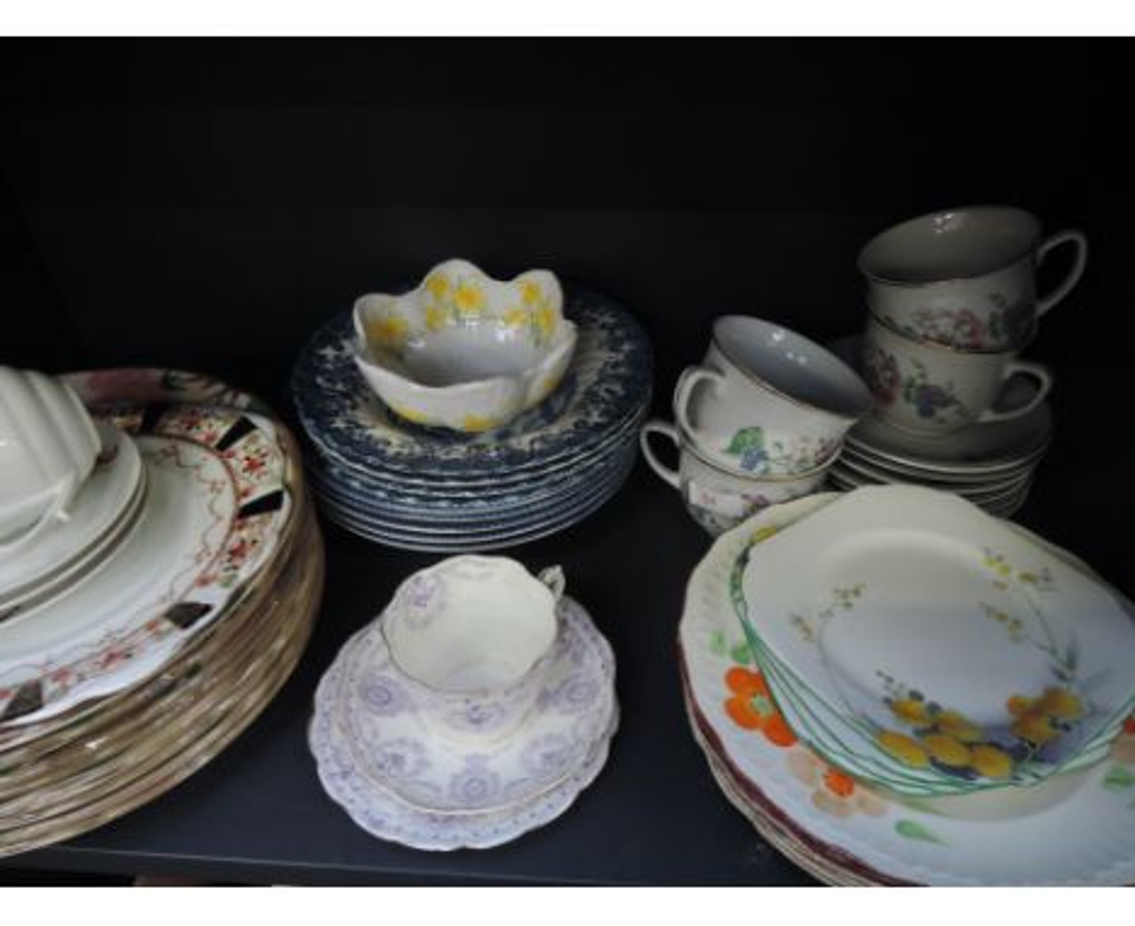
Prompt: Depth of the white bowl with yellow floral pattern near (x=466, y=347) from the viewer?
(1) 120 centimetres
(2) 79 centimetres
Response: (2)

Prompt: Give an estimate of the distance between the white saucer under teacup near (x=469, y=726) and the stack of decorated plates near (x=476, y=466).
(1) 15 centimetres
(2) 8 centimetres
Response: (1)

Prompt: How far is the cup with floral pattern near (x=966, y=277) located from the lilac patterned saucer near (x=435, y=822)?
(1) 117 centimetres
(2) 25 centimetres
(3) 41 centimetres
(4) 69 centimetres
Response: (3)

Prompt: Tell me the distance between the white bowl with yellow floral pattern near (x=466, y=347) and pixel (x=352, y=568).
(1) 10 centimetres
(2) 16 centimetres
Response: (2)

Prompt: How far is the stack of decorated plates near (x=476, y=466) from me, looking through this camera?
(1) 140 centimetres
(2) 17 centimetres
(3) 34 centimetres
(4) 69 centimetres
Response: (4)

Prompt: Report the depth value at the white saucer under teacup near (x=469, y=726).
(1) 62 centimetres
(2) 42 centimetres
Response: (1)

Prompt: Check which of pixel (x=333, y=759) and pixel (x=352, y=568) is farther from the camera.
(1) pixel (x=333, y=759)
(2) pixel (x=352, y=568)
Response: (2)

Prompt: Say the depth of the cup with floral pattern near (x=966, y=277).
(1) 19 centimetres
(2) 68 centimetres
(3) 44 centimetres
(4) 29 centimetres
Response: (2)

